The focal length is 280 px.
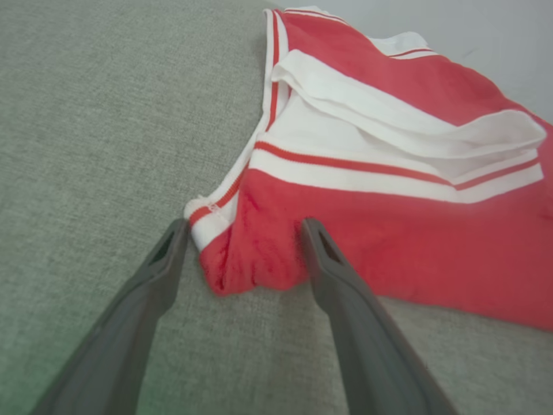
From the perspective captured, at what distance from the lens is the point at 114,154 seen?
0.106m

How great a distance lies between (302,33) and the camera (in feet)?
0.713

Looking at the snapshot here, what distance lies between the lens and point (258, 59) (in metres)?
0.183

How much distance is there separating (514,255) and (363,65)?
15.4 centimetres

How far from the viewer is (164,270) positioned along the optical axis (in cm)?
7.7

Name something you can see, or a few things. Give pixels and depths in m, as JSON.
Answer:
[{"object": "garment", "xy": [391, 242], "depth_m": 0.123}]

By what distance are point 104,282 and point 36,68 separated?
0.113 metres

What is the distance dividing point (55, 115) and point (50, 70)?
0.032 meters

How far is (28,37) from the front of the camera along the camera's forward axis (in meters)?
0.127

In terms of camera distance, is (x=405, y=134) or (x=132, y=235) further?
(x=405, y=134)

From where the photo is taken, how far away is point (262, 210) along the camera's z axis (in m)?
0.109

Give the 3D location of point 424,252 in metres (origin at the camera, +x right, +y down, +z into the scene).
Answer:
(0.064, 0.020, 0.126)

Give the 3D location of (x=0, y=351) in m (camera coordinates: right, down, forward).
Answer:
(-0.077, 0.041, 0.064)

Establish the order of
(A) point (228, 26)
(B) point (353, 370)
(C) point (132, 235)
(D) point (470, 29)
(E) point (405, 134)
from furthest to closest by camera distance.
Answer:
(D) point (470, 29)
(A) point (228, 26)
(E) point (405, 134)
(C) point (132, 235)
(B) point (353, 370)

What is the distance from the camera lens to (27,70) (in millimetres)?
115

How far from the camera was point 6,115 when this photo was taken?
0.326 ft

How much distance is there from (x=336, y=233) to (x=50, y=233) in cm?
10.5

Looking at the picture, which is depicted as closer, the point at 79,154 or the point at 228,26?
the point at 79,154
